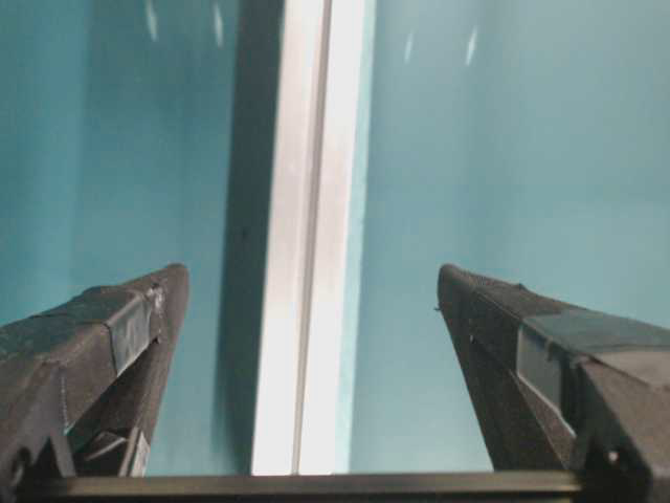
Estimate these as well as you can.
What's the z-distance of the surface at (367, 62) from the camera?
Around 30.0 cm.

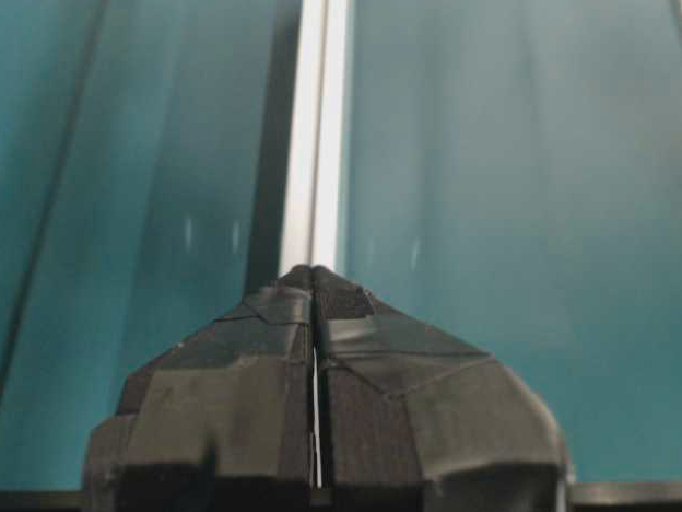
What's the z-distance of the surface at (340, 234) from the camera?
Around 43.4 cm.

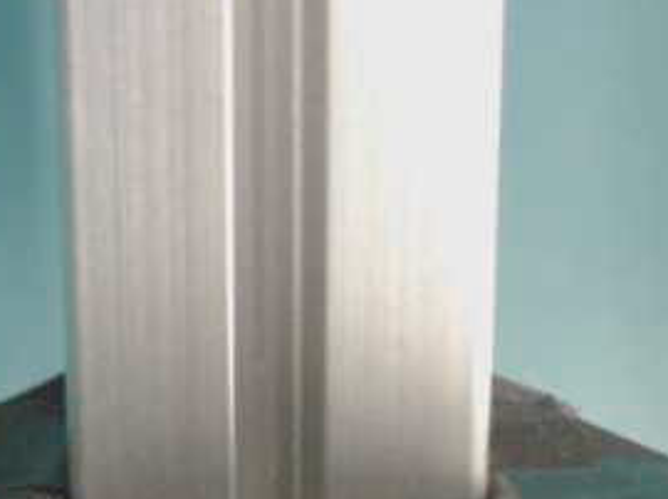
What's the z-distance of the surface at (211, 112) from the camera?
Around 10.7 cm.

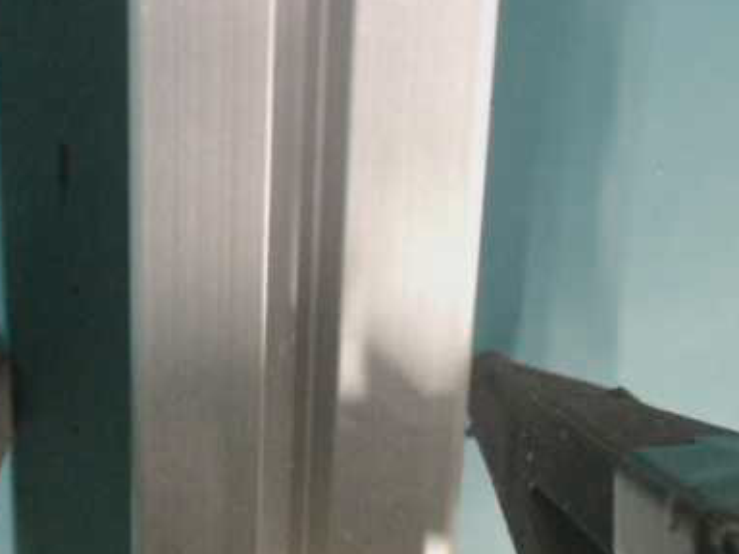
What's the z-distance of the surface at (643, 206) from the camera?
Around 15.1 cm.

